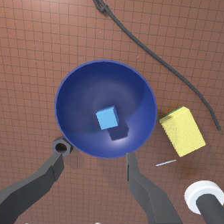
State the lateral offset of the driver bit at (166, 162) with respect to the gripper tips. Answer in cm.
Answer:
Right 13.2 cm
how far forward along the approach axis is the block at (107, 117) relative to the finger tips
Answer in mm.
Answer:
112 mm
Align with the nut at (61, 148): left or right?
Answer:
Left
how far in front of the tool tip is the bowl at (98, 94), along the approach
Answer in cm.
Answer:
14.7 cm
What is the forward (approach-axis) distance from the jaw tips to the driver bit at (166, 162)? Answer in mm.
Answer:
138 mm
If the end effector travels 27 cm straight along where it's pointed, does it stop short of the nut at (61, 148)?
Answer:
No
